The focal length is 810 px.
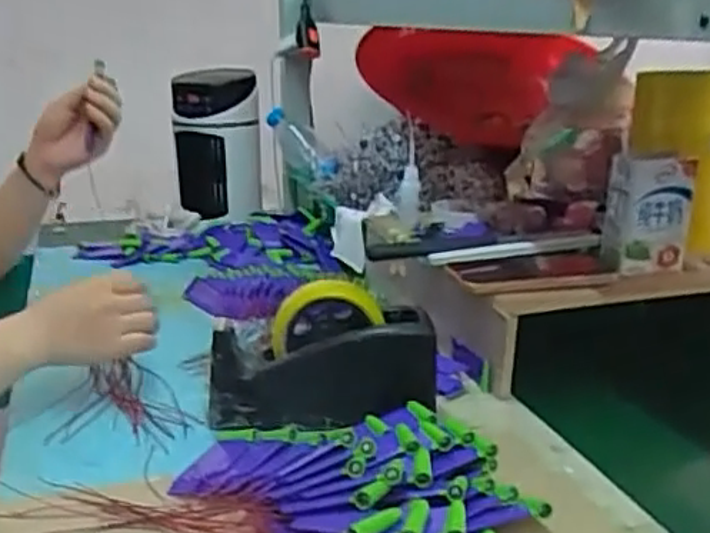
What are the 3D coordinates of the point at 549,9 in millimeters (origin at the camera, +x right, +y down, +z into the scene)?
(145, -190, 649)

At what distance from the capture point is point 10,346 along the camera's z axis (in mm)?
650

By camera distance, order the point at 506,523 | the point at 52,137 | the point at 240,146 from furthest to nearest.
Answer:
1. the point at 240,146
2. the point at 52,137
3. the point at 506,523

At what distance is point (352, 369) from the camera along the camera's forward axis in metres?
0.653

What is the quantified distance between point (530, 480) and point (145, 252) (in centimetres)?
66.3

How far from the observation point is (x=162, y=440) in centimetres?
63.8

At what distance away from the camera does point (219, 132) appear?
1.184 m

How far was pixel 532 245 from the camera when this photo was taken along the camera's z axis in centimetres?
82.3

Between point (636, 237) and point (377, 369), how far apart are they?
29.7 centimetres

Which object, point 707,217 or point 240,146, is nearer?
point 707,217

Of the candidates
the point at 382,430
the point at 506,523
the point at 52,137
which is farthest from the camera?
the point at 52,137

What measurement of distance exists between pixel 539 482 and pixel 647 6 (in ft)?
1.097

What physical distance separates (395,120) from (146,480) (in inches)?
25.83

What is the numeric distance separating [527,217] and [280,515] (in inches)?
20.71

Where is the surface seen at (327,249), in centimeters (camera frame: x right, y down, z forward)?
(-3.8, -1.9, 110.5)

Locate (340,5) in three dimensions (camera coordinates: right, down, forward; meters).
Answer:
(-0.020, -0.312, 1.034)

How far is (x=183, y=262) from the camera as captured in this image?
1.070 metres

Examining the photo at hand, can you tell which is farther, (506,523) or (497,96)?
(497,96)

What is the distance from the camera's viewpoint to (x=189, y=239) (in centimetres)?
114.3

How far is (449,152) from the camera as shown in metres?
1.099

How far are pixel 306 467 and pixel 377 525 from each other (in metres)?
0.099

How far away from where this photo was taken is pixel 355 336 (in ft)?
2.128
